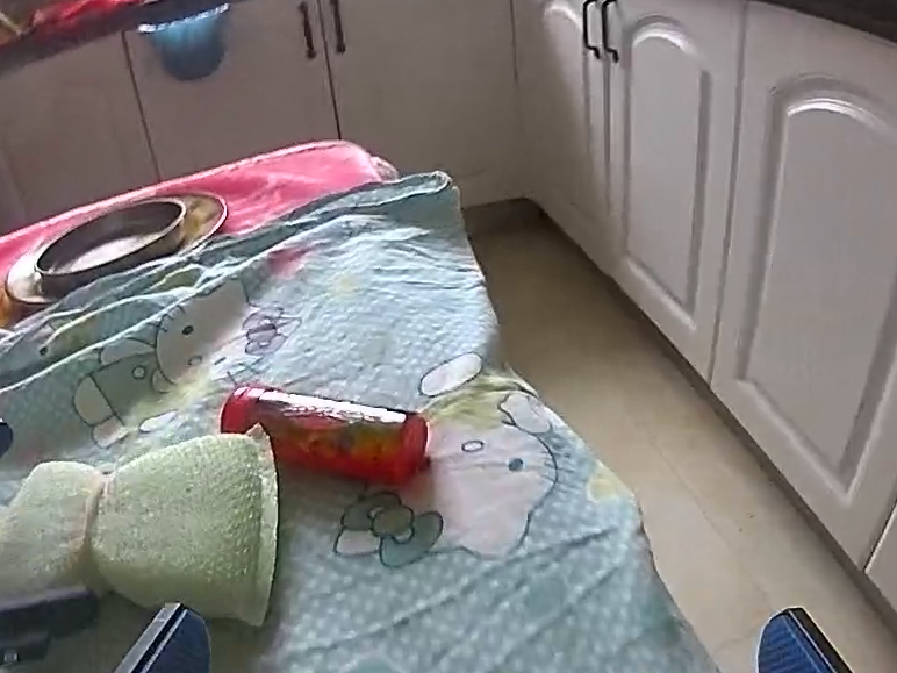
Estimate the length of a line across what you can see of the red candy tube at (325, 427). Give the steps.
Actual span ≈ 3.1 cm
Edges: (318, 471), (330, 400)
Span in the image = √((330 − 318)² + (471 − 400)²) = 72 px
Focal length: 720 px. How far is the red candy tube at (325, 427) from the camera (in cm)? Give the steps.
Depth = focal length × actual span ÷ span in the image = 720 × 3.1 ÷ 72 = 31.0 cm
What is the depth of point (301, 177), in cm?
61.1
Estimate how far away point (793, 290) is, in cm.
79.8
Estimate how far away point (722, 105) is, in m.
0.817
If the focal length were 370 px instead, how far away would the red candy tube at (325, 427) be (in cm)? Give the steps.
Depth = focal length × actual span ÷ span in the image = 370 × 3.1 ÷ 72 = 15.9 cm
